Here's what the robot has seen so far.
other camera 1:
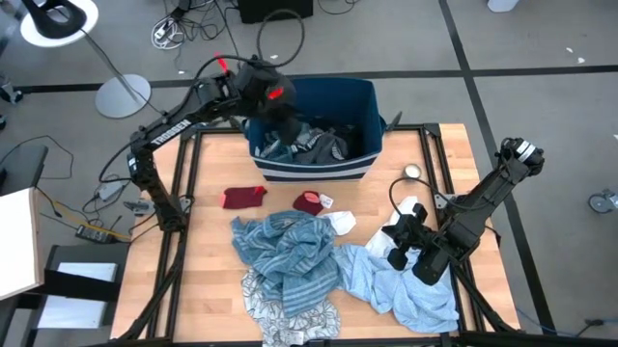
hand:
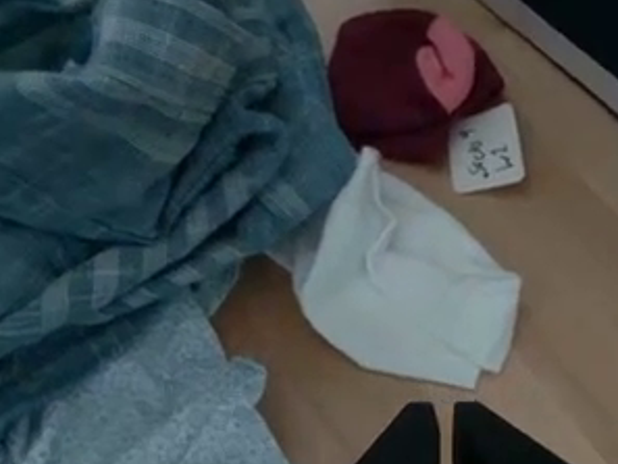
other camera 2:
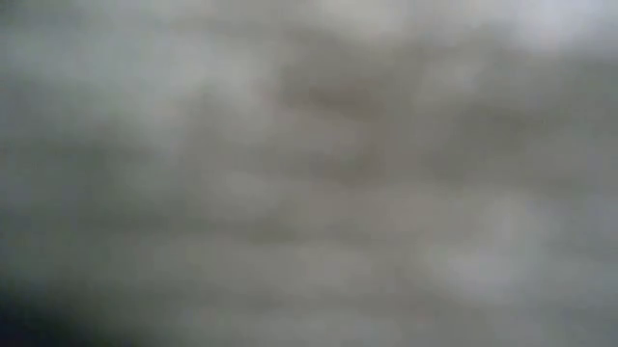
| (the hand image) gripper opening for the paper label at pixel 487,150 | 36 mm |
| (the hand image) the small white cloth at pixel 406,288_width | 95 mm |
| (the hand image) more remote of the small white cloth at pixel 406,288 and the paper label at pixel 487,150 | the paper label |
